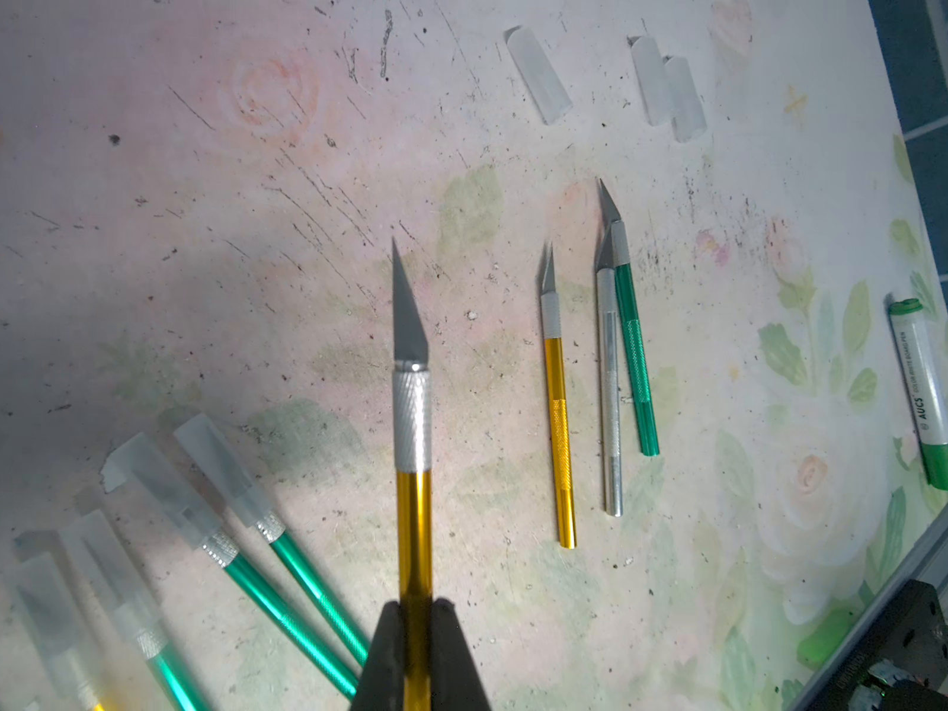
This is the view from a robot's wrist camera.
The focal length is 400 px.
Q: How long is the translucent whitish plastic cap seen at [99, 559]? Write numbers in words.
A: four centimetres
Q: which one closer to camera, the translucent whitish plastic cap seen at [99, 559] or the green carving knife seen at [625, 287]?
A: the translucent whitish plastic cap
